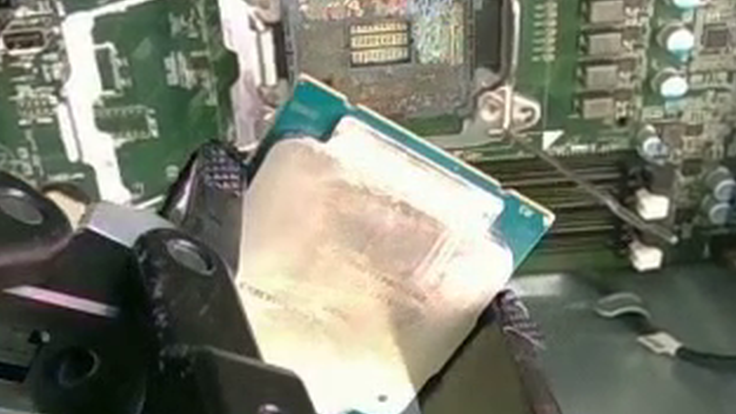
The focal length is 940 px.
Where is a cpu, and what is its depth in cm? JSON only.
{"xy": [368, 271], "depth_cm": 14.1}
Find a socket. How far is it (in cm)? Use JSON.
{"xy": [379, 43], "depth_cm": 29.0}
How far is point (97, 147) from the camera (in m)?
0.266
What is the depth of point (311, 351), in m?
0.146
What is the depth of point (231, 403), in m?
0.085
